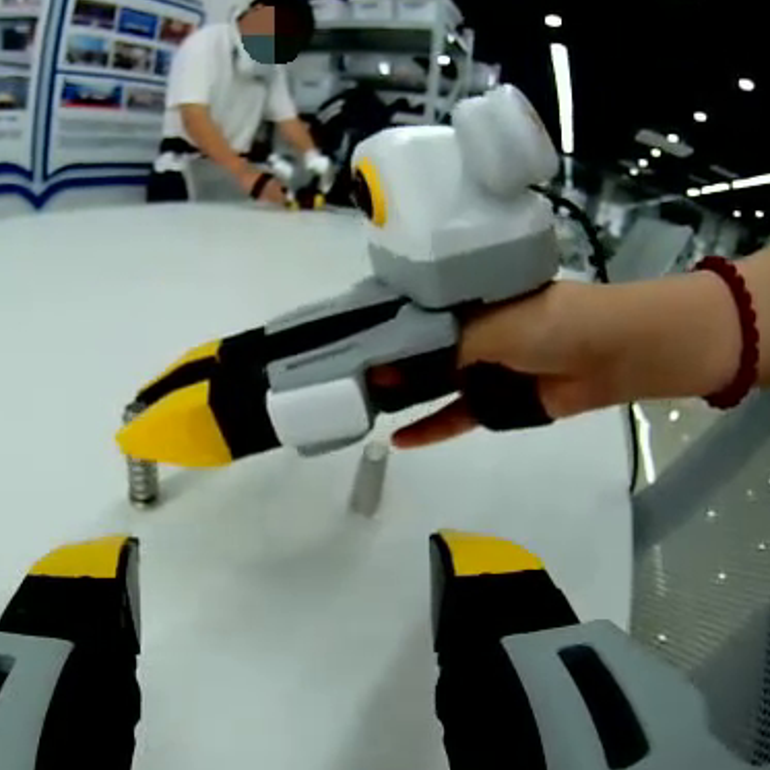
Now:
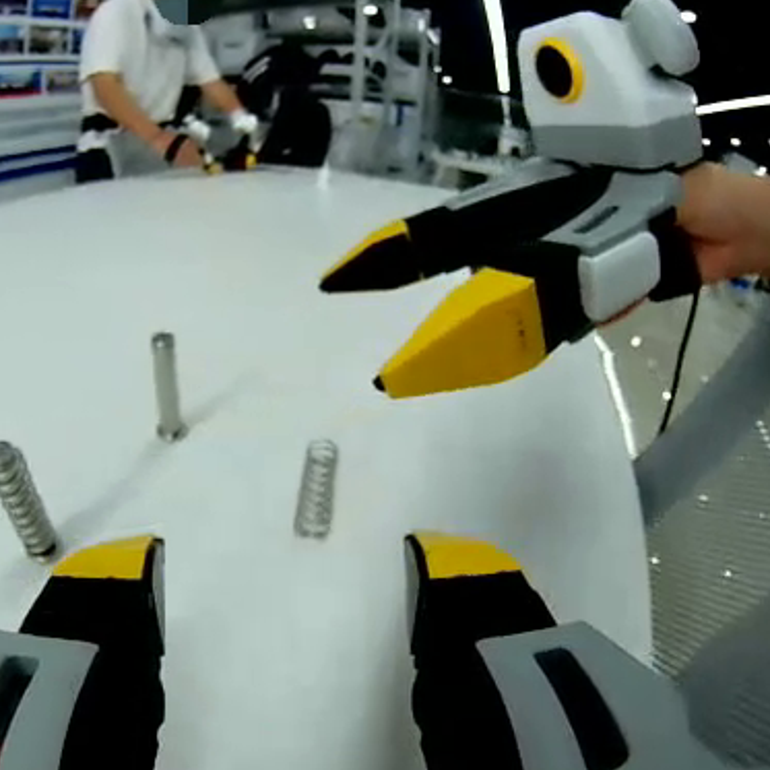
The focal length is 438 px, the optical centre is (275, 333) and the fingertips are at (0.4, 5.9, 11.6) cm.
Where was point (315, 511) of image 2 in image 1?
[368, 495]
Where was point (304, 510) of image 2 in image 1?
[359, 493]
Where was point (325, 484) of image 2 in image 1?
[377, 475]
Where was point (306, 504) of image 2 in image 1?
[360, 489]
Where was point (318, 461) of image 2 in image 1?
[371, 459]
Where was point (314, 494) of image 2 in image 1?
[367, 481]
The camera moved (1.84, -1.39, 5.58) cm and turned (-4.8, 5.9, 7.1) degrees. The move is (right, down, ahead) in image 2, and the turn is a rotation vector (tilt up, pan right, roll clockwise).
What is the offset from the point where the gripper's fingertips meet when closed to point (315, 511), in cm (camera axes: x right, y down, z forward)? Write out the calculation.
Match in image 1: (368, 495)
Lens distortion: small
With the camera's turn undone = (368, 495) rotated by (4.8, -5.9, -7.1) degrees = (336, 443)
Disparity in y = 443 - 511 = -68 px
Pixels from centre = 443 - 333 = 110 px
Depth = (focal length * move down - pixels from centre * move ahead) / disparity = (438 * (-1.39) - 110 * 5.58) / (-68) = (-608.82 - 613.8) / (-68) = -1222.62 / (-68) = 18.0 cm
Right of the camera ~ 1.7 cm
Down from the camera ~ 7.7 cm
From the fingertips = (right, down, depth) - fingertips = (1.7, 7.7, 18.0) - (0.4, 5.9, 11.6) = (1.3, 1.8, 6.4) cm
If I closed now, would that point be between the fingertips? no
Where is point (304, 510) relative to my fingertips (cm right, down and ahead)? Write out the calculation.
Match in image 1: (359, 493)
Lens distortion: small
With the camera's turn undone = (359, 493) rotated by (4.8, -5.9, -7.1) degrees = (328, 442)
Disparity in y = 442 - 510 = -68 px
Pixels from centre = 442 - 333 = 109 px
Depth = (focal length * move down - pixels from centre * move ahead) / disparity = (438 * (-1.39) - 109 * 5.58) / (-68) = (-608.82 - 608.22) / (-68) = -1217.04 / (-68) = 17.9 cm
Right of the camera ~ 1.2 cm
Down from the camera ~ 7.7 cm
From the fingertips = (right, down, depth) - fingertips = (1.2, 7.7, 17.9) - (0.4, 5.9, 11.6) = (0.8, 1.8, 6.3) cm
If I closed now, would that point be between the fingertips? no
